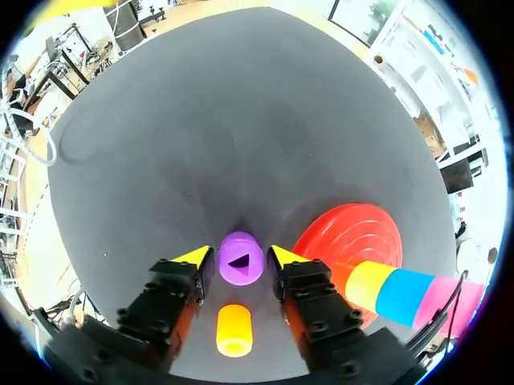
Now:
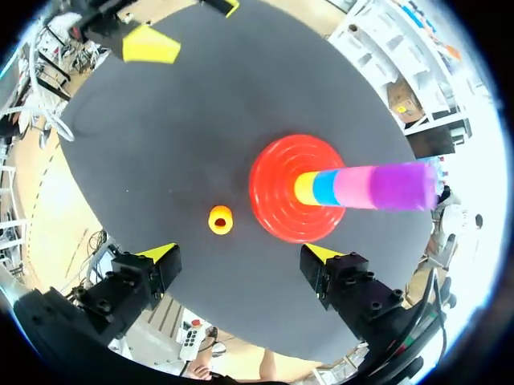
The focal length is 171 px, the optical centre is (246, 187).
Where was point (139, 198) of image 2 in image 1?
[118, 269]
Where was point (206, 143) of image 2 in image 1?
[219, 211]
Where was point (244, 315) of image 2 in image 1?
out of view
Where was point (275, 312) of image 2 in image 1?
out of view
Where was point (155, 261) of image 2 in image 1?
on the gripper
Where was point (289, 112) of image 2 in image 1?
[345, 166]
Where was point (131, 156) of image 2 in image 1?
[109, 206]
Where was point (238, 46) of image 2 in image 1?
[273, 63]
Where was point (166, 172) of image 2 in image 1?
[154, 246]
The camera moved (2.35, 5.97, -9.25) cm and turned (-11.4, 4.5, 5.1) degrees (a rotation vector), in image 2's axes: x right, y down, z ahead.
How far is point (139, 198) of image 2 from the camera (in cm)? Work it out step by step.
In image 1: (118, 269)
Lens distortion: too large to triangulate
Estimated depth ≈ 22.9 cm
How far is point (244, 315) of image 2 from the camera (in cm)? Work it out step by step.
In image 1: out of view, so can't triangulate
Estimated depth ≈ 24.8 cm
